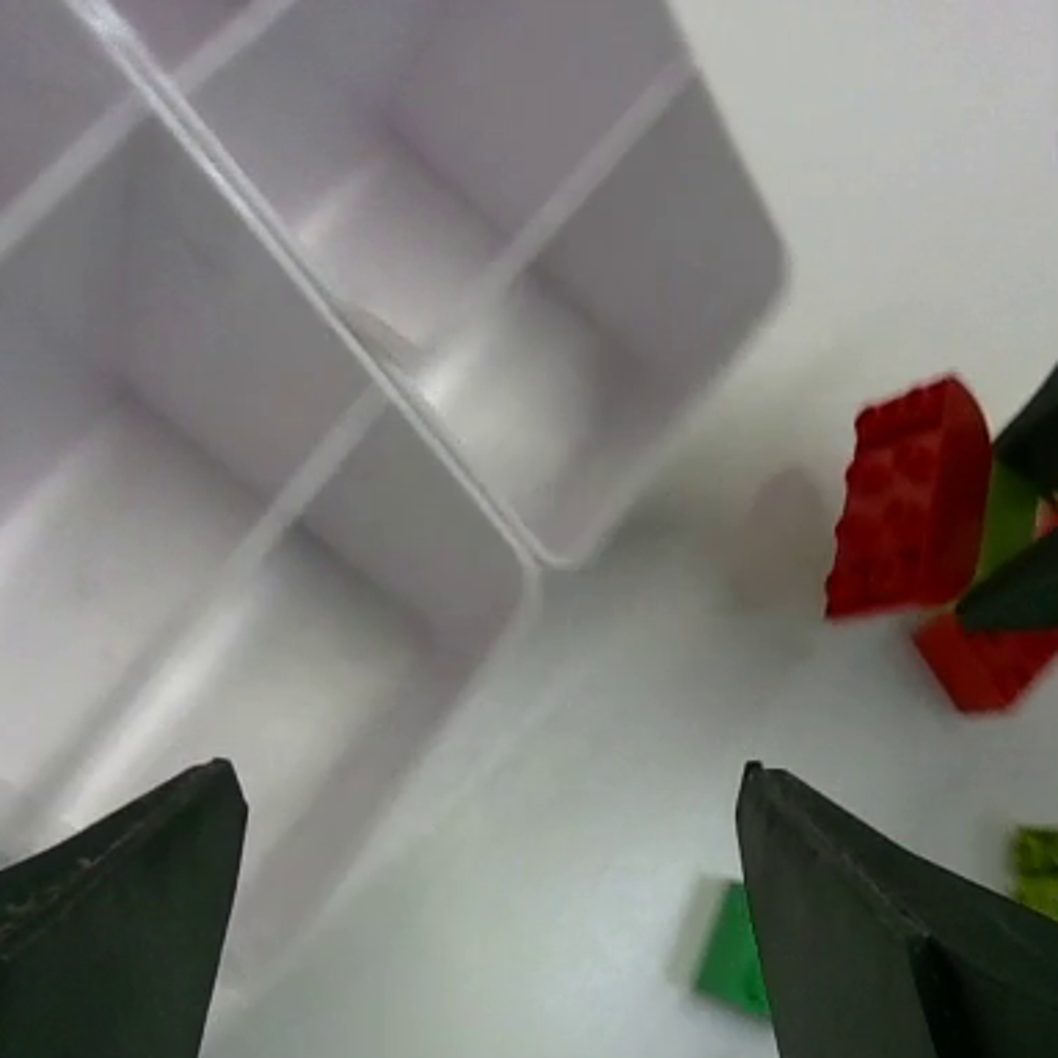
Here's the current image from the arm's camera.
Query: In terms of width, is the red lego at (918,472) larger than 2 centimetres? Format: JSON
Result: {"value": true}
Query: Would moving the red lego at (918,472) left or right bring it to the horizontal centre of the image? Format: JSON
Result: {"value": "left"}
